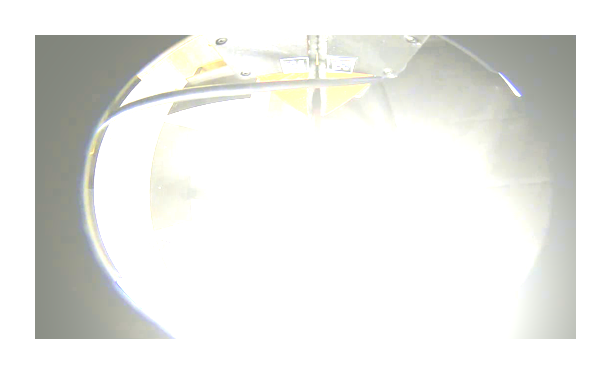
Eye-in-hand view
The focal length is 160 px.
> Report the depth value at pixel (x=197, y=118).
40.5 cm.
